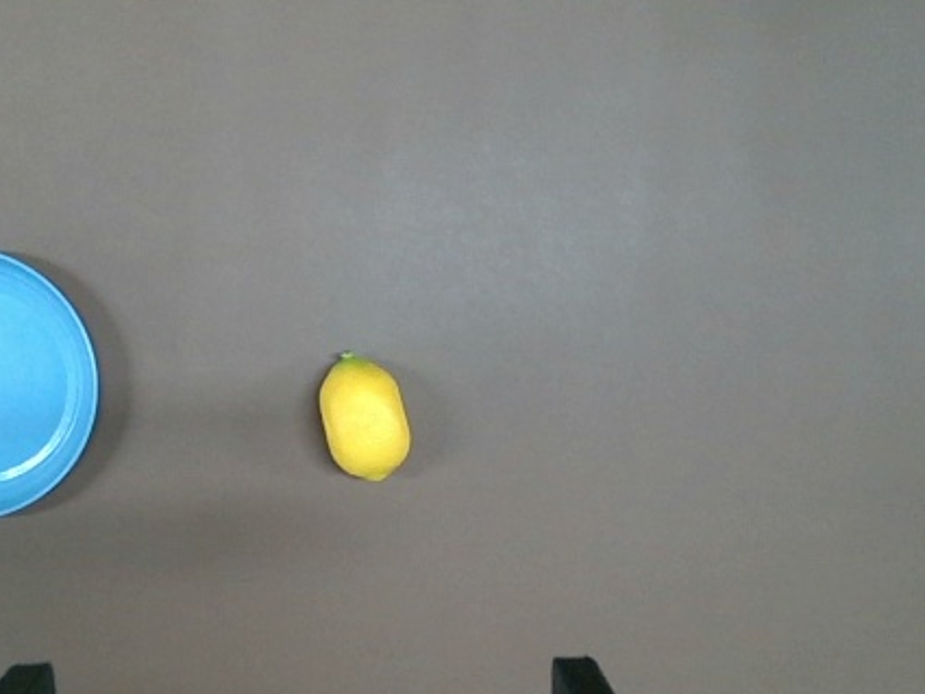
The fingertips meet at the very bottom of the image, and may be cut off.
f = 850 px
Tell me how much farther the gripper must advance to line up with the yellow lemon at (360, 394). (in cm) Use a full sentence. The forward offset of the yellow lemon at (360, 394) from the gripper's fingertips along the tool axis is 41.5 centimeters.
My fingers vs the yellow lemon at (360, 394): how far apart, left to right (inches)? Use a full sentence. The left-right offset of the yellow lemon at (360, 394) with respect to the end effector is 0.5 inches right.
